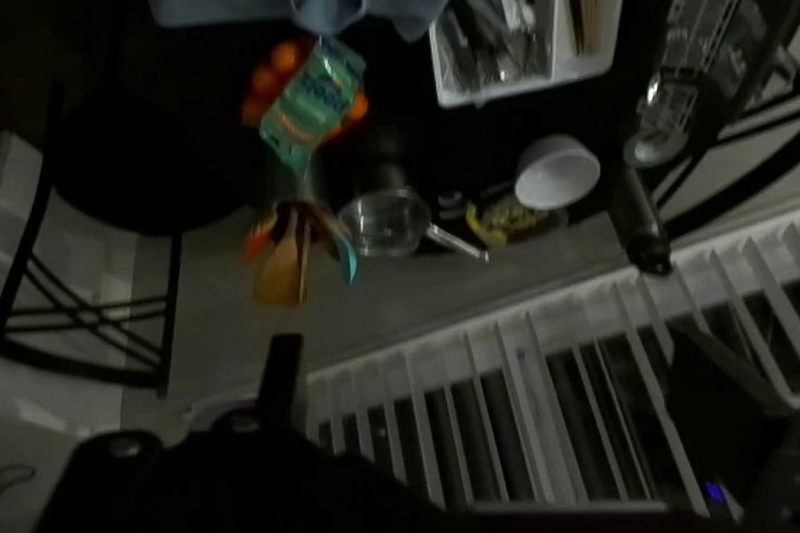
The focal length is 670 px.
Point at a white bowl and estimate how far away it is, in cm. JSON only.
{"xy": [557, 172], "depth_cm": 123.8}
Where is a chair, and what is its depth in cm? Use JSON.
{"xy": [86, 307], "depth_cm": 187.4}
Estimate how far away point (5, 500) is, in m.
2.205
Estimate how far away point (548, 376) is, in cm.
162.5
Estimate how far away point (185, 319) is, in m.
2.035
